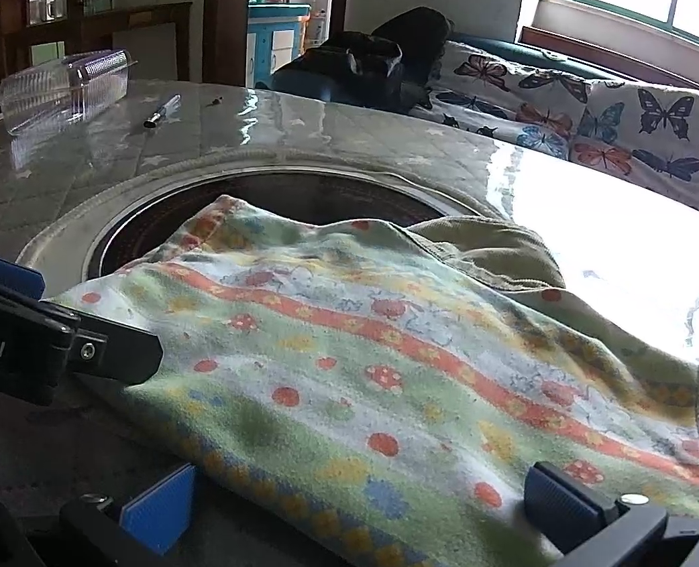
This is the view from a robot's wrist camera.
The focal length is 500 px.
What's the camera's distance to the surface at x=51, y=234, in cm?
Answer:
Somewhere near 28.8 cm.
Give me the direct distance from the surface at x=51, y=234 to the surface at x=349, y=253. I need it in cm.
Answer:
Somewhere around 20.2 cm.
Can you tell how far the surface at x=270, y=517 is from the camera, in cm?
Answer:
Looks like 14.1 cm.
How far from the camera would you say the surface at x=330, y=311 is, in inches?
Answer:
It's roughly 7.9 in from the lens.
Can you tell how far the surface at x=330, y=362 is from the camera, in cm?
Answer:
Approximately 17.3 cm.
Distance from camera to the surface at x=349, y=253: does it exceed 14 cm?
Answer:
yes
